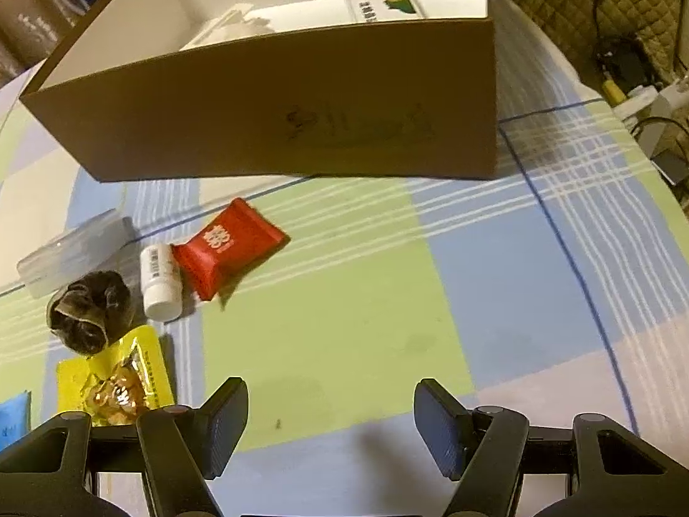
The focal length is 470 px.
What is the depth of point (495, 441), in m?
0.08
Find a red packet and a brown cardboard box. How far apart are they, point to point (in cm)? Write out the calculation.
Red packet: pixel (236, 237), depth ≈ 29.1 cm
Brown cardboard box: pixel (330, 93), depth ≈ 24.4 cm
Difference in the image plane ≈ 9.6 cm
Depth difference = 29.1 - 24.4 = 4.7 cm
Straight-line distance = √(difference in the image plane² + depth difference²) = √(9.6² + 4.7²) = 10.7 cm
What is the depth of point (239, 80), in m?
0.24
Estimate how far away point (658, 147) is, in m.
0.53
